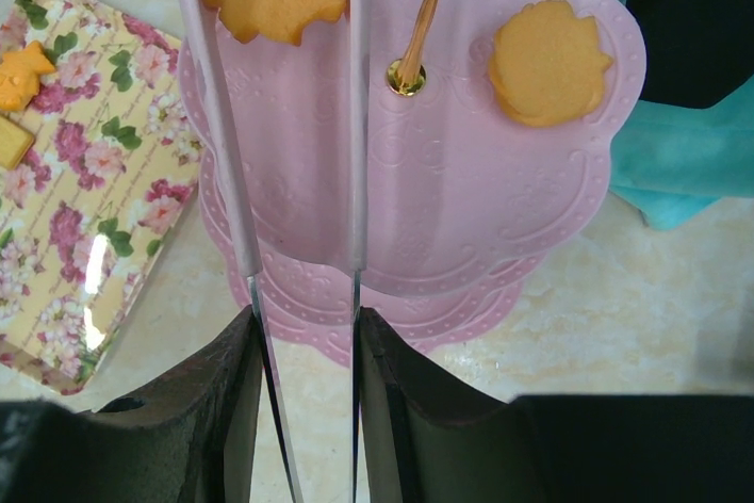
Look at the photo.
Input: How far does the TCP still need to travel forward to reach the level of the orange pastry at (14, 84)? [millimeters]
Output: ~267 millimetres
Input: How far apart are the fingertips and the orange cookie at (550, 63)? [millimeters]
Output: ~113 millimetres
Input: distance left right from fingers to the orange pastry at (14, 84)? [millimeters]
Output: Left: 253 millimetres
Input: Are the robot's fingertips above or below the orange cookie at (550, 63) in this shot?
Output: Below
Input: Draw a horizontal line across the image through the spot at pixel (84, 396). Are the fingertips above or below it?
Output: Above
